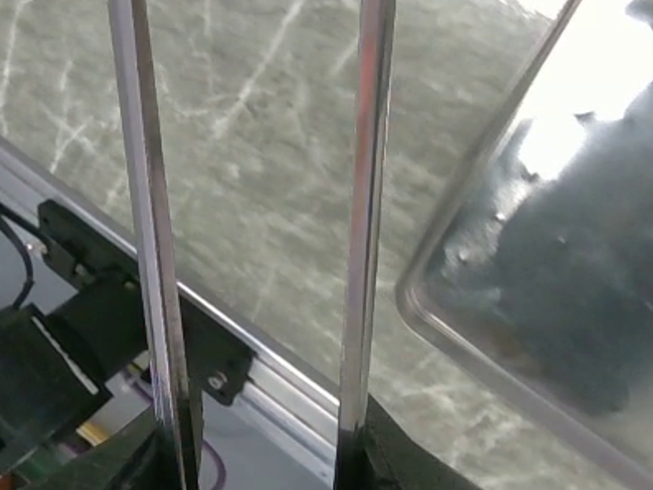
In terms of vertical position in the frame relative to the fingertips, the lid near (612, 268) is further up.
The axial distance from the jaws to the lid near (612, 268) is 10 centimeters.
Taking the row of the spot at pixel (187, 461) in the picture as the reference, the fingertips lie above it.
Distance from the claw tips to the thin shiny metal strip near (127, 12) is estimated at 9 centimeters.
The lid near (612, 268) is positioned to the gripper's right.
